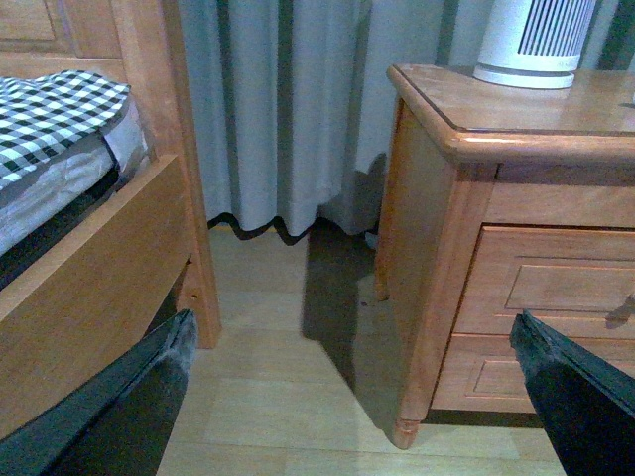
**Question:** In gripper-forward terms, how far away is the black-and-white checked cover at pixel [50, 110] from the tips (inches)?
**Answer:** 12.3 inches

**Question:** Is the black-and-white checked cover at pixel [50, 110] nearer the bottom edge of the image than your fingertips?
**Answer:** no

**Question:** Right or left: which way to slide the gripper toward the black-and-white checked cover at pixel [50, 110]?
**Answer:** left

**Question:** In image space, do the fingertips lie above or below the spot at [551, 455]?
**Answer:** above

